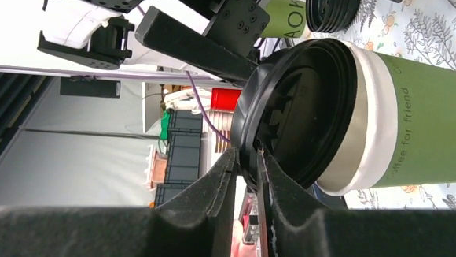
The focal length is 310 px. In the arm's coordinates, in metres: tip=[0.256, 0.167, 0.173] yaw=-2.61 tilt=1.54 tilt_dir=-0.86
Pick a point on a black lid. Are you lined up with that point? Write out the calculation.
Black lid: at (295, 104)
Spot straight below the gripper: (332, 160)
Offset right in the image ~ 0.010 m, after correcting for the viewing angle (in raw pixels, the point is left of the landing spot)
Offset up in the image ~ 0.024 m
Image right, in the arm's axes = (cos(yaw), sin(yaw)) = (cos(-2.61), sin(-2.61)) = (-0.862, -0.507)
Image up, in the arm's axes = (-sin(yaw), cos(yaw)) = (0.507, -0.862)
Move = offset right * image right + offset up * image up = 0.010 * (-0.862, -0.507) + 0.024 * (0.507, -0.862) = (0.004, -0.026) m
New position = tip + move = (0.256, 0.167) + (0.004, -0.026) = (0.260, 0.141) m
Length of the move = sqrt(0.004**2 + (-0.026)**2) = 0.026 m
Lined up (within 0.02 m)? 0.026 >= 0.02, so no
